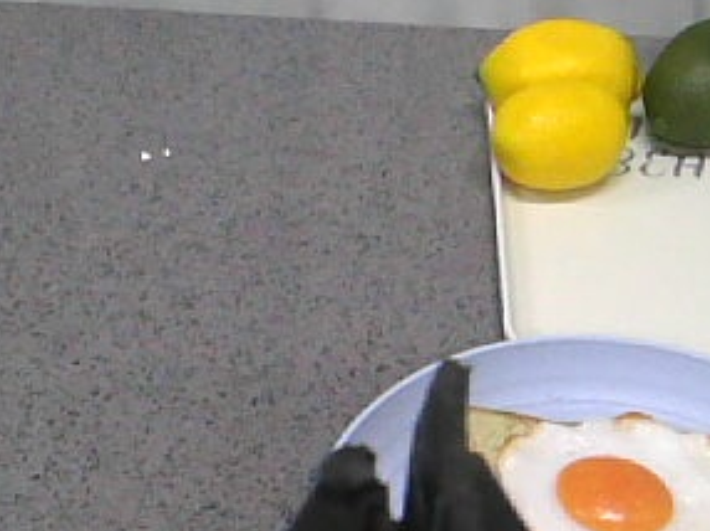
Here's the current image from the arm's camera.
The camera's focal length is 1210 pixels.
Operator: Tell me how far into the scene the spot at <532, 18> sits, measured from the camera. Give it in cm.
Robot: 80 cm
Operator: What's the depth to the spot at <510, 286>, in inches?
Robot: 22 in
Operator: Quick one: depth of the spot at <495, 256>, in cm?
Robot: 59 cm
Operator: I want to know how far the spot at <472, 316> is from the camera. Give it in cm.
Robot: 55 cm
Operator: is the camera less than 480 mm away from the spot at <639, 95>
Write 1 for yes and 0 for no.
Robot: 0
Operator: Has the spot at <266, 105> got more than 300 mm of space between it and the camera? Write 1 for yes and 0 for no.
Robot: 1
